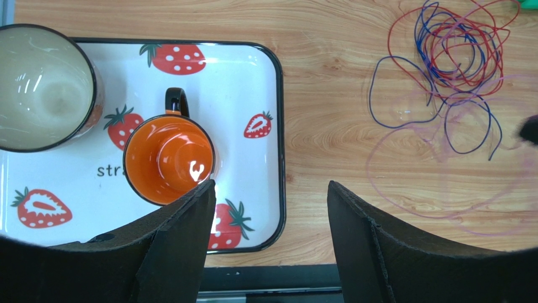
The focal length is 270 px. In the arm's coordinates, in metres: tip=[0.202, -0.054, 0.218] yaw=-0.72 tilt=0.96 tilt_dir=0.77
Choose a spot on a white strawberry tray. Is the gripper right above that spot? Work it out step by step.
White strawberry tray: at (281, 126)
Going straight down, the gripper lands at: (254, 181)
Gap right in the image ≈ 0.032 m
Gap up in the image ≈ 0.071 m
Image right, in the arm's axes = (cos(yaw), sin(yaw)) = (cos(-0.72), sin(-0.72)) = (0.752, -0.659)
Image up, in the arm's axes = (-sin(yaw), cos(yaw)) = (0.659, 0.752)
Move = gap right × image right + gap up × image up = 0.032 × (0.752, -0.659) + 0.071 × (0.659, 0.752) = (0.071, 0.032) m
New position = tip + move = (0.202, -0.054) + (0.071, 0.032) = (0.273, -0.022) m
Length of the move = √(0.071² + 0.032²) = 0.078 m
Lined up (within 0.02 m)? 0.078 ≥ 0.02, so no
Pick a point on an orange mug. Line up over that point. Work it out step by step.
Orange mug: at (169, 158)
Going straight down, the gripper lands at: (254, 181)
Gap right in the image ≈ -0.107 m
Gap up in the image ≈ 0.028 m
Image right, in the arm's axes = (cos(yaw), sin(yaw)) = (cos(-0.72), sin(-0.72)) = (0.752, -0.659)
Image up, in the arm's axes = (-sin(yaw), cos(yaw)) = (0.659, 0.752)
Move = gap right × image right + gap up × image up = -0.107 × (0.752, -0.659) + 0.028 × (0.659, 0.752) = (-0.062, 0.092) m
New position = tip + move = (0.202, -0.054) + (-0.062, 0.092) = (0.140, 0.038) m
Length of the move = √((-0.062)² + 0.092²) = 0.111 m
Already lined up (within 0.02 m)? 0.111 ≥ 0.02, so no
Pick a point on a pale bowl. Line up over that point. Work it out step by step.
Pale bowl: at (44, 89)
Going straight down, the gripper lands at: (254, 181)
Gap right in the image ≈ -0.247 m
Gap up in the image ≈ 0.105 m
Image right, in the arm's axes = (cos(yaw), sin(yaw)) = (cos(-0.72), sin(-0.72)) = (0.752, -0.659)
Image up, in the arm's axes = (-sin(yaw), cos(yaw)) = (0.659, 0.752)
Move = gap right × image right + gap up × image up = -0.247 × (0.752, -0.659) + 0.105 × (0.659, 0.752) = (-0.117, 0.242) m
New position = tip + move = (0.202, -0.054) + (-0.117, 0.242) = (0.085, 0.188) m
Length of the move = √((-0.117)² + 0.242²) = 0.269 m
Already lined up (within 0.02 m)? 0.269 ≥ 0.02, so no
